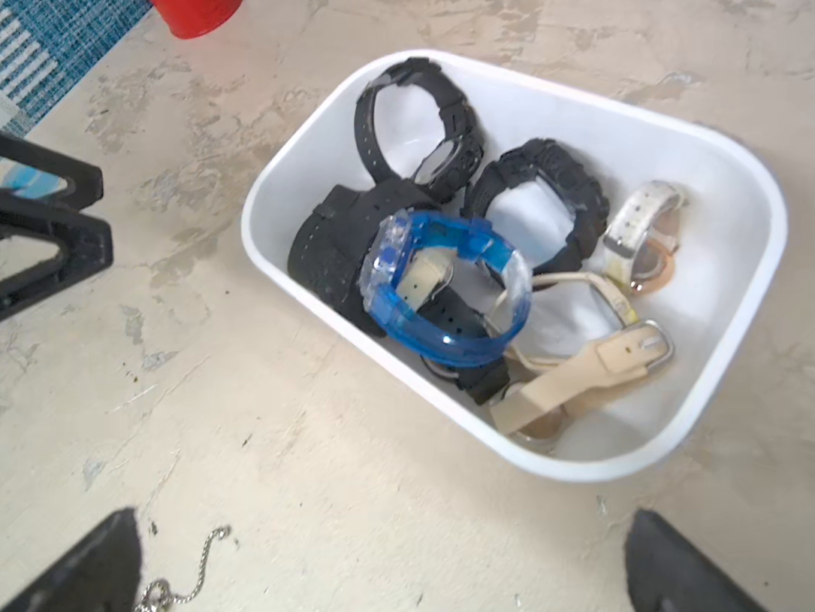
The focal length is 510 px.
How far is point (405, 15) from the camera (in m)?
0.462
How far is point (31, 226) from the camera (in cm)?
15.7
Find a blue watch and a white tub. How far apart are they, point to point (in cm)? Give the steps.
Blue watch: pixel (415, 231), depth ≈ 24.4 cm
White tub: pixel (635, 146), depth ≈ 25.7 cm
Offset across the image ≈ 12.0 cm
Depth offset = 25.7 - 24.4 = 1.3 cm
Total distance = √(offset across the image² + depth offset²) = √(12.0² + 1.3²) = 12.1 cm
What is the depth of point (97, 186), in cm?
25.4
